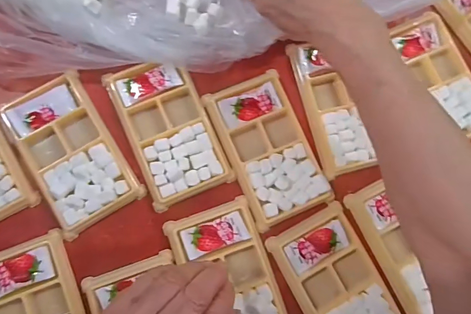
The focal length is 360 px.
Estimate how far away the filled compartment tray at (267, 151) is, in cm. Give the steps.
Edges: (239, 83), (298, 214)
Real size ≈ 13.5 cm
Size in pixels = sqrt((298 - 239)^2 + (214 - 83)^2) = 144 px
Depth = focal length * real size / size in pixels = 360 * 13.5 / 144 = 33.8 cm
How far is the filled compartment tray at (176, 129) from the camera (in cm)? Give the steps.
Edges: (138, 65), (196, 195)
Real size ≈ 13.3 cm
Size in pixels = sqrt((196 - 138)^2 + (195 - 65)^2) = 142 px
Depth = focal length * real size / size in pixels = 360 * 13.3 / 142 = 33.7 cm
